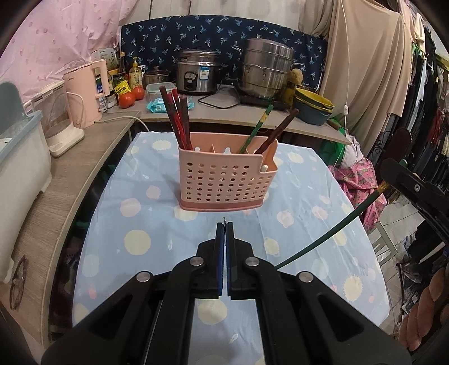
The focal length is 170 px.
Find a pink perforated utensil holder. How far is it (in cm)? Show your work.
Pixel: (224, 182)
Endpoints: (179, 171), (276, 172)
Span in pixels = sqrt((276 - 179)**2 + (172 - 171)**2) = 97 px
True span ~ 17.7 cm
Depth = focal length * true span / span in pixels = 170 * 17.7 / 97 = 31.0 cm
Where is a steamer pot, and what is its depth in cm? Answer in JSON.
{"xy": [267, 70], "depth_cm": 68.5}
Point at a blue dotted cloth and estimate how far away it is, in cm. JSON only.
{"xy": [135, 219], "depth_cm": 30.7}
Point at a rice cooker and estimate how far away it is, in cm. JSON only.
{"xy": [197, 72], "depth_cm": 74.8}
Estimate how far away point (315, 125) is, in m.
0.80
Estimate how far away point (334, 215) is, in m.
0.39
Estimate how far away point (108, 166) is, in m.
0.43
